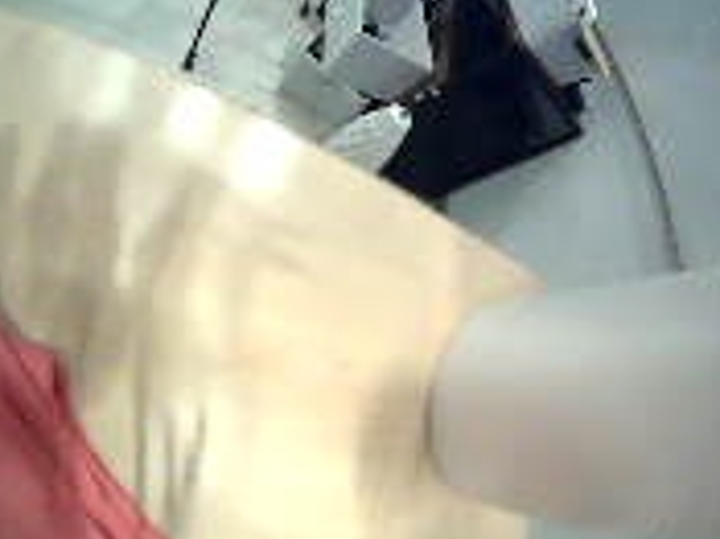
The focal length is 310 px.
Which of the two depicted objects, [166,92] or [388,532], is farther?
[388,532]

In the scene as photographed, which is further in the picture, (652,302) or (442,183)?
(442,183)

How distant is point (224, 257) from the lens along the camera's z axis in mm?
153

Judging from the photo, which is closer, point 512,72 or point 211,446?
point 211,446

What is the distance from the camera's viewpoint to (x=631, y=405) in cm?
9.7

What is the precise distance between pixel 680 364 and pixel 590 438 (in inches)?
2.17

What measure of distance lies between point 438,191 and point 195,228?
47.11 inches

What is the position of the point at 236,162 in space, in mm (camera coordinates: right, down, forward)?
(-70, -58, 164)

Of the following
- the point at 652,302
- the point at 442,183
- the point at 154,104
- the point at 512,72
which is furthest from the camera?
the point at 442,183

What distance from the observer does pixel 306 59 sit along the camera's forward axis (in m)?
0.851

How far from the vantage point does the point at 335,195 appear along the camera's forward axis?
19.6 cm

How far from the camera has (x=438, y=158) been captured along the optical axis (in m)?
1.091

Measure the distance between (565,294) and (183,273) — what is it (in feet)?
0.760

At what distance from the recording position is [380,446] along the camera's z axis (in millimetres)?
179

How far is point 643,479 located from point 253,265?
0.218 meters

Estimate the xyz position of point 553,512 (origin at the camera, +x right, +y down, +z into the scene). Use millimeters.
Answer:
(100, 138, 121)

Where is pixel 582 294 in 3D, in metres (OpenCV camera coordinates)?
(0.144, 0.017, 0.169)

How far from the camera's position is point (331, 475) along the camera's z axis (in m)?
0.159

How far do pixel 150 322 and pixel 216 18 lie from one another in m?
1.331

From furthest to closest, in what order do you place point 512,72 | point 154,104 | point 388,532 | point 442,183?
point 442,183, point 512,72, point 388,532, point 154,104

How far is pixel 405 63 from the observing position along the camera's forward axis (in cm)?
80.3

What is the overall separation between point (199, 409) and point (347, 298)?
10.1 cm

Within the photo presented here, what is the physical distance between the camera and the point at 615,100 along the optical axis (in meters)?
0.676
